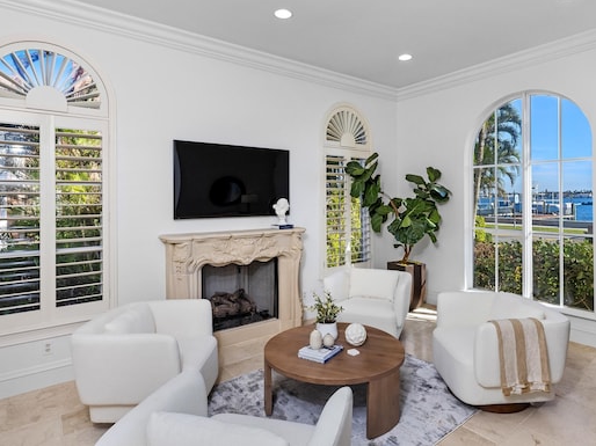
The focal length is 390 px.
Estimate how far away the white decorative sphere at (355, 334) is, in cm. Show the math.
Edge pixels: (355, 322), (355, 346)
Real size ≈ 18.5 cm
Size in the image = 346 - 322 = 24 px
Depth = focal length * real size / size in the image = 390 * 18.5 / 24 = 300.6 cm
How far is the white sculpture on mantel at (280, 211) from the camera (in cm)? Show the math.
Edge pixels: (278, 198), (286, 224)
Real size ≈ 31.1 cm
Size in the image = sqrt((286 - 278)^2 + (224 - 198)^2) = 27 px
Depth = focal length * real size / size in the image = 390 * 31.1 / 27 = 449.2 cm
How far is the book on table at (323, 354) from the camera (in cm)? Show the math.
Edge pixels: (297, 353), (341, 352)
Real size ≈ 30.9 cm
Size in the image = sqrt((341 - 297)^2 + (353 - 352)^2) = 44 px
Depth = focal length * real size / size in the image = 390 * 30.9 / 44 = 273.9 cm
